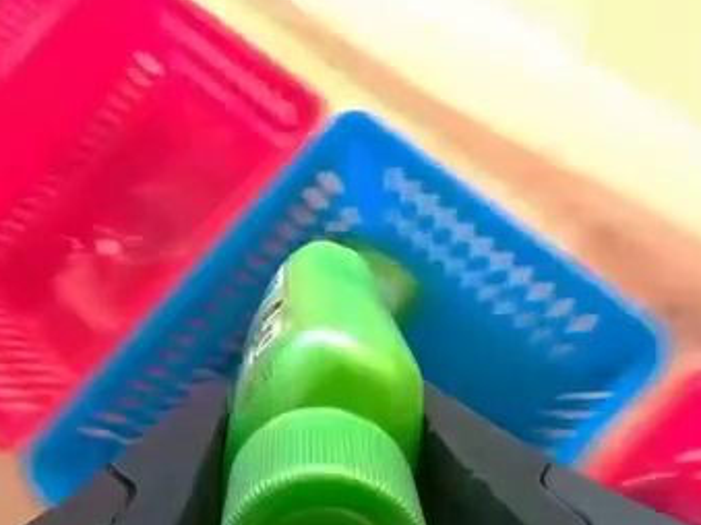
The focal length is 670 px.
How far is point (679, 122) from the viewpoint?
25.4cm

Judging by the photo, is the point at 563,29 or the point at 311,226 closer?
the point at 311,226

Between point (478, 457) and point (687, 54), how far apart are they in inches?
9.07

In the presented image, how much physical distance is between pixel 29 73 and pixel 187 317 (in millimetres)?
121

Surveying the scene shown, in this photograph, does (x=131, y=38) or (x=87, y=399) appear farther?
(x=131, y=38)

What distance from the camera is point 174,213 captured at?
274 millimetres

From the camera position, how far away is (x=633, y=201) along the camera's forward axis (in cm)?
24.8

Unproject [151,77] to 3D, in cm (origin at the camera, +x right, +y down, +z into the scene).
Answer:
(-8.6, -8.0, 28.8)

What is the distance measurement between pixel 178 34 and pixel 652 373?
198 mm

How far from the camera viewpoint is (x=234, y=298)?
219 mm

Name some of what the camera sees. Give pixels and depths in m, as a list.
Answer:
- blue basket [505,263]: 0.208 m
- green bottle [319,430]: 0.075 m

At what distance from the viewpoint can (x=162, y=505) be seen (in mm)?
63

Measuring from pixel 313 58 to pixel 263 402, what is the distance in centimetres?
22.7

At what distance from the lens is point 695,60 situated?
0.259 m

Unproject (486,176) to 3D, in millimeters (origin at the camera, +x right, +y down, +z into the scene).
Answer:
(49, -31, 259)

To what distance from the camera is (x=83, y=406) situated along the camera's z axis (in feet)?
0.641

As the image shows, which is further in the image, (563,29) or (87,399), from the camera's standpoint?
(563,29)

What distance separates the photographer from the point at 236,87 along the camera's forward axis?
25.1 cm
